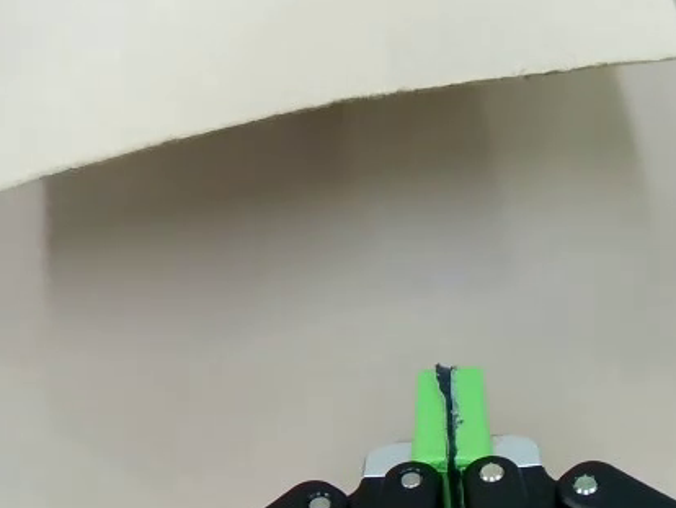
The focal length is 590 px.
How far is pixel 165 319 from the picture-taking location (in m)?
0.33

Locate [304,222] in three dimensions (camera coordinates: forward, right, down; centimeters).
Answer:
(31.9, -1.8, -1.7)

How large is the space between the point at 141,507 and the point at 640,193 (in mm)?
330

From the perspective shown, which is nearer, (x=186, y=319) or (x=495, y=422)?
(x=495, y=422)

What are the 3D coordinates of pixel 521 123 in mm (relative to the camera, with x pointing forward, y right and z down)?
(305, 99, -71)

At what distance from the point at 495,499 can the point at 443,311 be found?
0.667ft

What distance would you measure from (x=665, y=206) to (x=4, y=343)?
41.0 cm

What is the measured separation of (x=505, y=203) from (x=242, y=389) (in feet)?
0.56

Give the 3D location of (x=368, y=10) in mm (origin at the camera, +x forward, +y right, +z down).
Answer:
(210, 10, -91)

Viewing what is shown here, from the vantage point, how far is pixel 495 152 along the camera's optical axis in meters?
0.30

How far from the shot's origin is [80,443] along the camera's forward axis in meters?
0.32

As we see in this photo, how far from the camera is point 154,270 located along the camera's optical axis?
331mm

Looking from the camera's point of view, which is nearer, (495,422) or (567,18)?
(567,18)

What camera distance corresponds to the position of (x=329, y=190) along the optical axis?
0.32m

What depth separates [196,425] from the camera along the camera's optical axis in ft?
1.02

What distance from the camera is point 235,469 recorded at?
0.990 ft

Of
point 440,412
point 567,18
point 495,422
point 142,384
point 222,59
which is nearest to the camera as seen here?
point 440,412

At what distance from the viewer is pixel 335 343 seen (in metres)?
0.30

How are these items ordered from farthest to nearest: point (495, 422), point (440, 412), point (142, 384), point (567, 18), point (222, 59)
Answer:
point (142, 384) > point (495, 422) > point (222, 59) > point (567, 18) > point (440, 412)

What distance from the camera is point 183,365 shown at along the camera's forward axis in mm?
318

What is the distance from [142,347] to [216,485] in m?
0.09

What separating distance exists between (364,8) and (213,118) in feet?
0.23

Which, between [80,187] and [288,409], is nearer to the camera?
[288,409]
